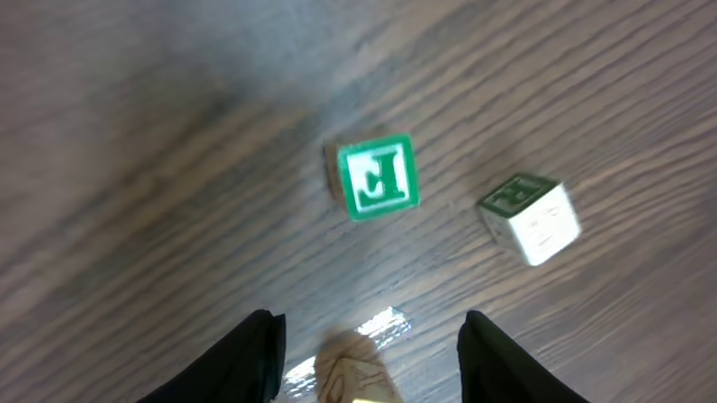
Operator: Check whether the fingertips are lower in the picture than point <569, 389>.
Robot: No.
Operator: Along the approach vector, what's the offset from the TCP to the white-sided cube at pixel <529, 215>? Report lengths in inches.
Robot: About 2.9 in.
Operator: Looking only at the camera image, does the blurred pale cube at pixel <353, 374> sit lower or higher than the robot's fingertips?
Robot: Lower.
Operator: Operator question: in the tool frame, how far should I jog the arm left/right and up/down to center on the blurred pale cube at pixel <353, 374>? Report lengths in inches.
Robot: 0.1 in left, then 3.4 in down.
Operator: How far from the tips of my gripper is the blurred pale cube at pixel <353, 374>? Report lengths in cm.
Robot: About 10.3 cm.
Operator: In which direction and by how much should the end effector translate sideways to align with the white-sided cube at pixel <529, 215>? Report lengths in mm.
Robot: 77 mm right.
